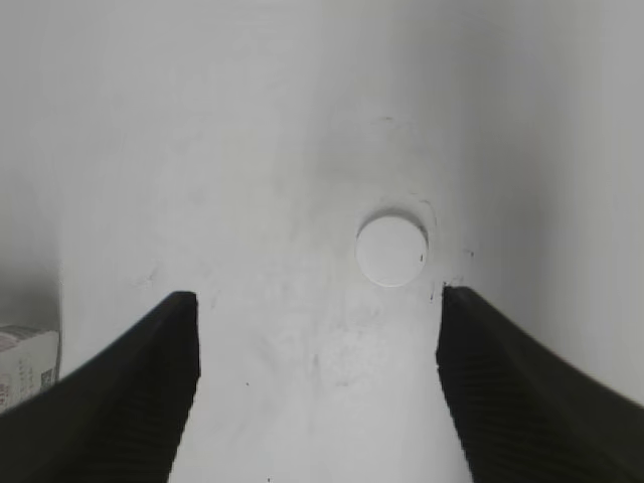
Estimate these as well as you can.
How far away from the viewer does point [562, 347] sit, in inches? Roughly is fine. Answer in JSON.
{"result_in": 10}
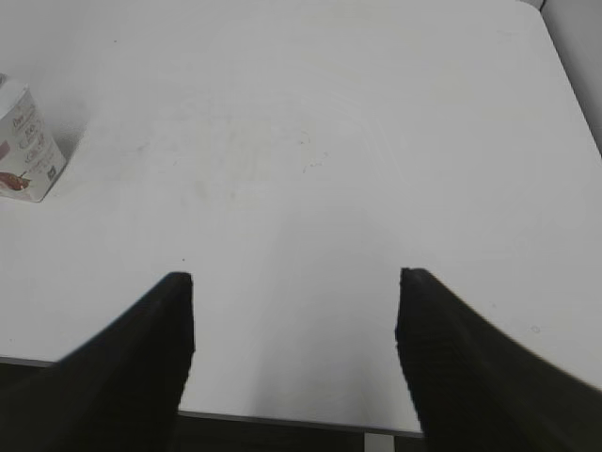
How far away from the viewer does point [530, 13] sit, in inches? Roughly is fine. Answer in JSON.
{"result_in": 26}
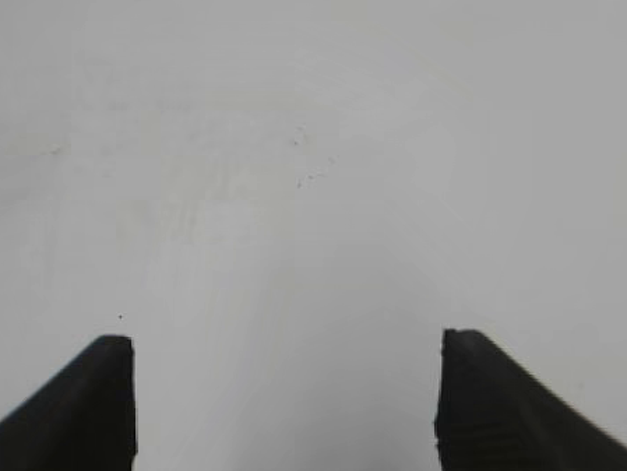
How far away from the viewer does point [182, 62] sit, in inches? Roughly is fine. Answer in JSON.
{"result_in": 21}
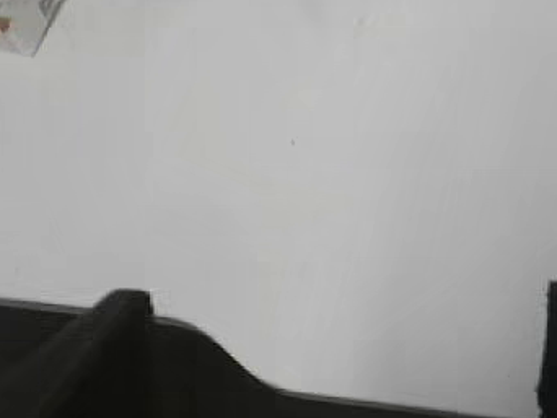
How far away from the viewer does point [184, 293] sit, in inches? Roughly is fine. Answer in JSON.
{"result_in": 14}
